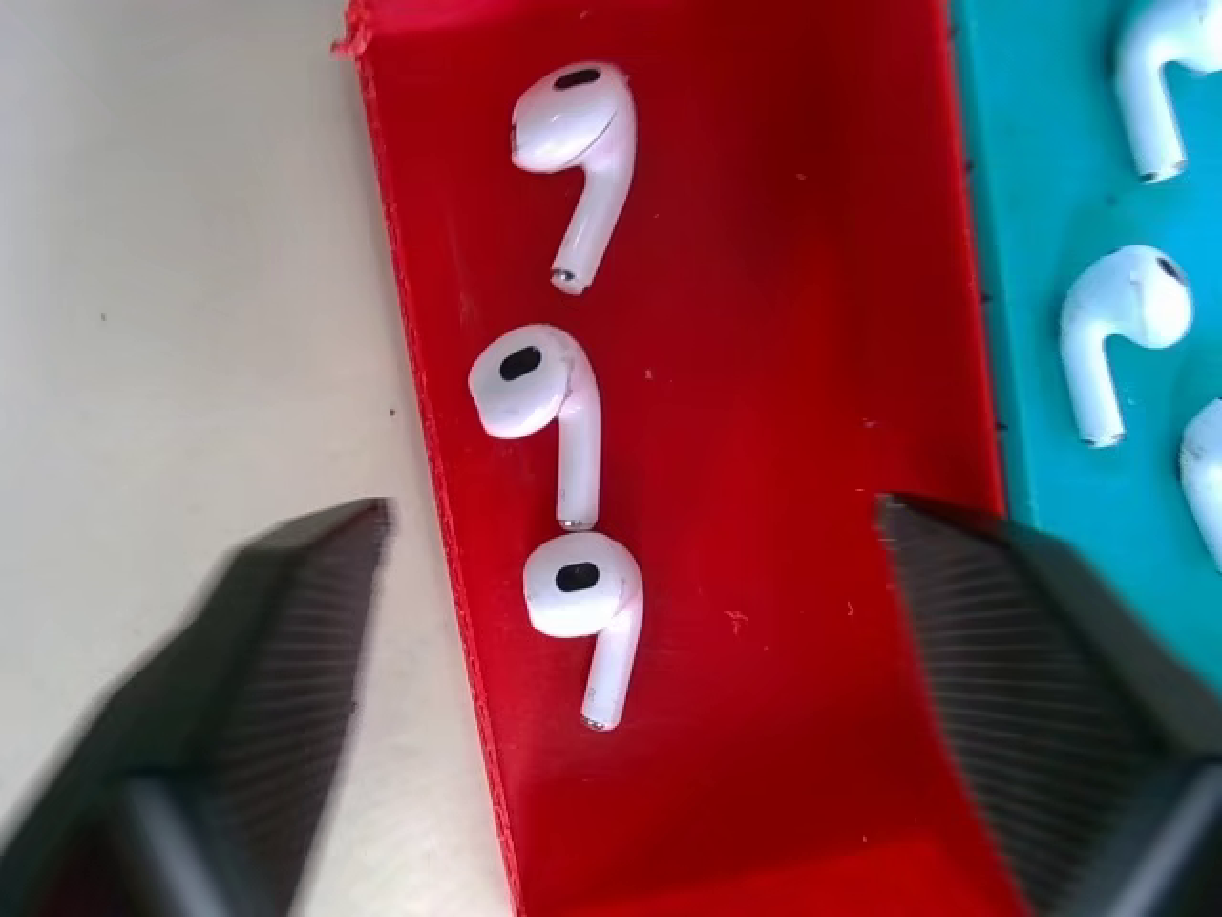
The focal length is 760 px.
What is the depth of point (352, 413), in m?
0.13
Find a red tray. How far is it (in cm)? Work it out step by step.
Position in the image: (812, 400)
Opposite edges: (436, 487), (992, 422)
Span in pixels = sqrt((992 - 436)^2 + (487 - 422)^2) = 560 px
Real span: about 8.3 cm
Depth = focal length * real span / span in pixels = 760 * 8.3 / 560 = 11.3 cm
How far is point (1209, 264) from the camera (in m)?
0.12
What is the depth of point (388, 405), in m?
0.13
